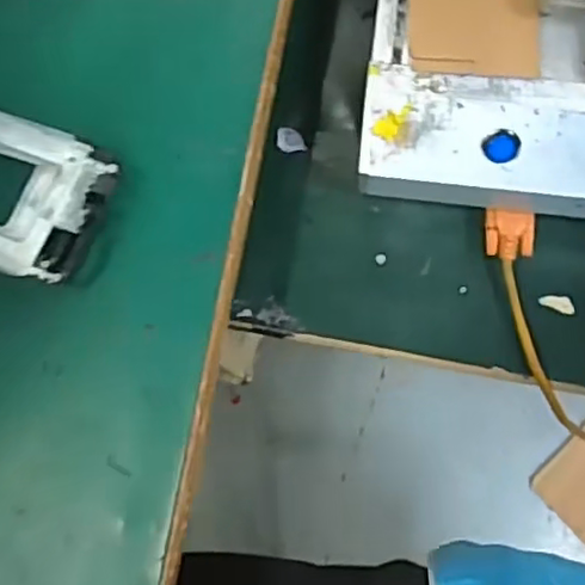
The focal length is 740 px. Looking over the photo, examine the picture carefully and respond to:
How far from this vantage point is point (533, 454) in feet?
3.531

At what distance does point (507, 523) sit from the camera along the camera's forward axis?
3.515 ft

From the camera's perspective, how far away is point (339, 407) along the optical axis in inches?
44.29

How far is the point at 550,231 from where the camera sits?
0.512 meters

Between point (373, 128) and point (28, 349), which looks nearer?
point (28, 349)

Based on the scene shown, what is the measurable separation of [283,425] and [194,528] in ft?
0.594

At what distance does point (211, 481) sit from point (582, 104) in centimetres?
82.4

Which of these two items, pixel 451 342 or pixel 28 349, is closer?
pixel 28 349

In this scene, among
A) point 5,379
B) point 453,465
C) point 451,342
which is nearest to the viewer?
point 5,379

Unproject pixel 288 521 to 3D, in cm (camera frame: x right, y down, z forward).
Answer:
(-0.4, 31.4, 110.8)

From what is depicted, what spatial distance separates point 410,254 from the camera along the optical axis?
1.749ft

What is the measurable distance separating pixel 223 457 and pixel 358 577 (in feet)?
1.912

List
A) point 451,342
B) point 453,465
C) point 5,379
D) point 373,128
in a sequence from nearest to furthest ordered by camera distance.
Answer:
point 5,379, point 373,128, point 451,342, point 453,465

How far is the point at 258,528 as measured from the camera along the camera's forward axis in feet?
3.621

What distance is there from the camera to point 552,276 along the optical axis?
0.518 meters

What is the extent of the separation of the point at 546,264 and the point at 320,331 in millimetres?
166

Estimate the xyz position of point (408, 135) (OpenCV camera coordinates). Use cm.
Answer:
(7.2, -9.8, 44.6)

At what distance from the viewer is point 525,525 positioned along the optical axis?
1067 mm

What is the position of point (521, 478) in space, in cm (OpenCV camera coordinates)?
(32.2, 25.3, 107.4)

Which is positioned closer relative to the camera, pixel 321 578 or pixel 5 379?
pixel 5 379

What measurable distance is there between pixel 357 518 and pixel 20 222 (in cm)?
82.3

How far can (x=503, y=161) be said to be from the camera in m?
0.444

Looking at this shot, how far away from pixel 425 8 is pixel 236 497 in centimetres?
82.2
